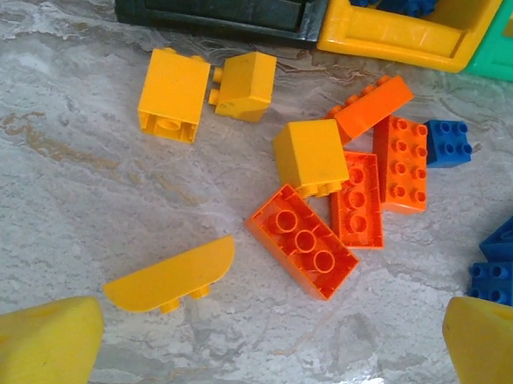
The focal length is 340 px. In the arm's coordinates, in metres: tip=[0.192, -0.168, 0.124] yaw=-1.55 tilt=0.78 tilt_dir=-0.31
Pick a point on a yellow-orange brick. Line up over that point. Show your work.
Yellow-orange brick: pixel (312, 157)
Where the gripper would land: (211, 300)
Error right in the image ≈ 0.049 m
Error up in the image ≈ 0.080 m
Image right, in the arm's axes = (cos(yaw), sin(yaw)) = (cos(-1.55), sin(-1.55)) = (0.021, -1.000)
Image up, in the arm's axes = (-sin(yaw), cos(yaw)) = (1.000, 0.021)
Move = error right × image right + error up × image up = 0.049 × (0.021, -1.000) + 0.080 × (1.000, 0.021) = (0.081, -0.047) m
Goal = tip + move = (0.192, -0.168) + (0.081, -0.047) = (0.273, -0.215) m
Distance to move = √(0.081² + (-0.047)²) = 0.094 m
Lined up before moving (within 0.02 m)? 0.094 ≥ 0.02, so no
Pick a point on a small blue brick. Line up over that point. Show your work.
Small blue brick: pixel (447, 142)
Where the gripper would land: (211, 300)
Error right in the image ≈ 0.158 m
Error up in the image ≈ 0.107 m
Image right, in the arm's axes = (cos(yaw), sin(yaw)) = (cos(-1.55), sin(-1.55)) = (0.021, -1.000)
Image up, in the arm's axes = (-sin(yaw), cos(yaw)) = (1.000, 0.021)
Move = error right × image right + error up × image up = 0.158 × (0.021, -1.000) + 0.107 × (1.000, 0.021) = (0.110, -0.156) m
Goal = tip + move = (0.192, -0.168) + (0.110, -0.156) = (0.302, -0.324) m
Distance to move = √(0.110² + (-0.156)²) = 0.191 m
Lined up before moving (within 0.02 m)? 0.191 ≥ 0.02, so no
